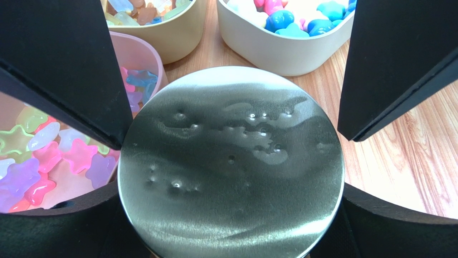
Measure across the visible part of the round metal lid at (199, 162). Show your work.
True size ≈ 7.7 cm
Endpoints: (119, 162), (343, 162)
Size in pixels = 343 − 119 = 224 px
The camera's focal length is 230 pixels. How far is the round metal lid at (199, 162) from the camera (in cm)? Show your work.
Depth = focal length × true size ÷ size in pixels = 230 × 7.7 ÷ 224 = 7.9 cm
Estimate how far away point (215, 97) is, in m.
0.090
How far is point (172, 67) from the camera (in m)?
0.189
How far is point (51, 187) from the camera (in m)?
0.144
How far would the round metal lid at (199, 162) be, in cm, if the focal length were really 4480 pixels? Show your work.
Depth = focal length × true size ÷ size in pixels = 4480 × 7.7 ÷ 224 = 154.0 cm
